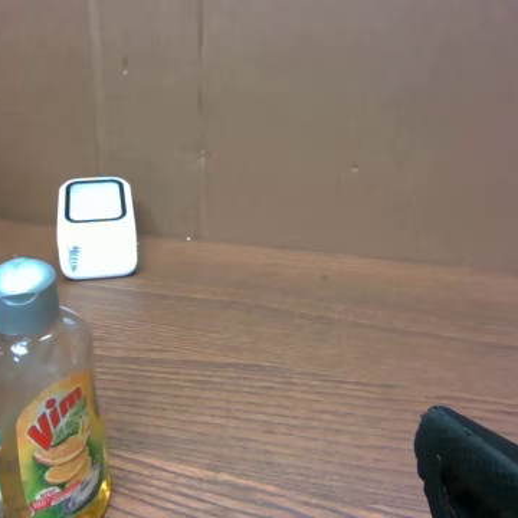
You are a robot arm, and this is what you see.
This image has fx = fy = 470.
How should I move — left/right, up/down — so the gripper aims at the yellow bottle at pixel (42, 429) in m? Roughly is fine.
left: 0.07 m and down: 0.10 m
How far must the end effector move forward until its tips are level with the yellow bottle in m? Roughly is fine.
about 0.10 m
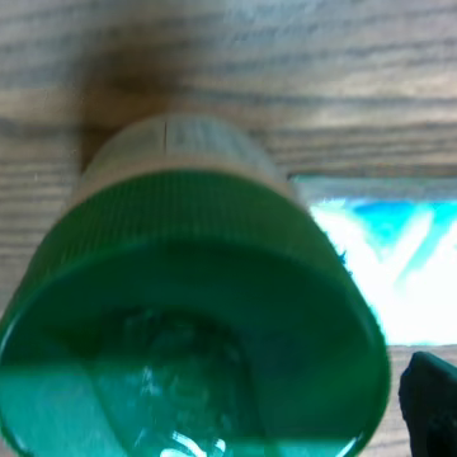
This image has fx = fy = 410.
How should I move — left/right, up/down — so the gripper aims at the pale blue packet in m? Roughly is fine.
right: 0.08 m and up: 0.02 m
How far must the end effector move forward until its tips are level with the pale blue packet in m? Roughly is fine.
about 0.03 m
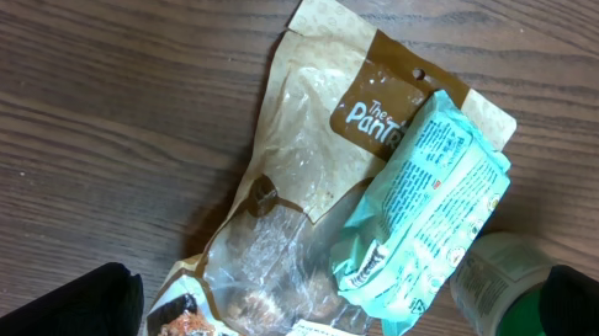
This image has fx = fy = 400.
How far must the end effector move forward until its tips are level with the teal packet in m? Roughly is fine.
about 0.10 m
